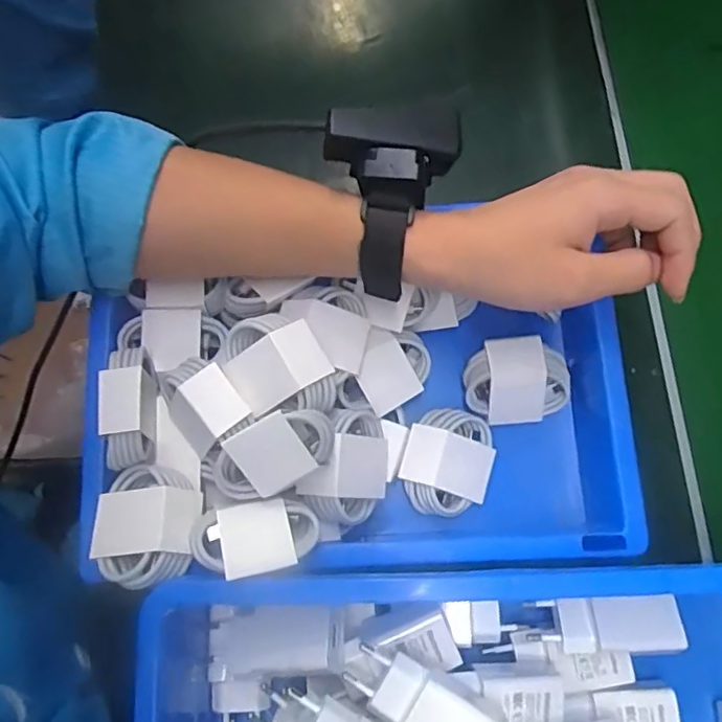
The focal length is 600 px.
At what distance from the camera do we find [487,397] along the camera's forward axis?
1.250 ft

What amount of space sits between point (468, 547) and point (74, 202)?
10.77 inches

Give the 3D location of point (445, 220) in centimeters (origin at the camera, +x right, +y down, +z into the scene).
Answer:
(4.4, -7.4, 31.4)

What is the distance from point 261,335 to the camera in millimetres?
329

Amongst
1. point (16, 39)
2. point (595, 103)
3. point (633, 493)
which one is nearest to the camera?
point (633, 493)

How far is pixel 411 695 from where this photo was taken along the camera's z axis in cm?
30.2

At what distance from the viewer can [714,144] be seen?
0.494 metres

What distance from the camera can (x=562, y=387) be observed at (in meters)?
0.379

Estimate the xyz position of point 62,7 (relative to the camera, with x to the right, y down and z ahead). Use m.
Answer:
(-0.290, -0.342, 0.580)

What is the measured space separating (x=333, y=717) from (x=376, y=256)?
0.231 meters

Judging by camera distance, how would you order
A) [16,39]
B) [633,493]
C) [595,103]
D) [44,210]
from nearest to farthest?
[44,210] < [633,493] < [595,103] < [16,39]

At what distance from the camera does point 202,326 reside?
373 mm

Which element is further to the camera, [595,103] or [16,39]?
[16,39]

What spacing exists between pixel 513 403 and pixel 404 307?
94mm

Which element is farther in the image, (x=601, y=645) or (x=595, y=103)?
(x=595, y=103)

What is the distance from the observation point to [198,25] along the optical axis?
563mm

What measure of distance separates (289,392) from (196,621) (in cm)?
15.2

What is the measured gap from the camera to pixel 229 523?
313 millimetres

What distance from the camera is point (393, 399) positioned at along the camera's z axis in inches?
14.52

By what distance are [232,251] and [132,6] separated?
0.381 meters

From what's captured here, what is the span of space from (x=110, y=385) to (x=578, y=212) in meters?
0.255

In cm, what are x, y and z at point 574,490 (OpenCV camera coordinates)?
(13.5, 8.2, 37.8)
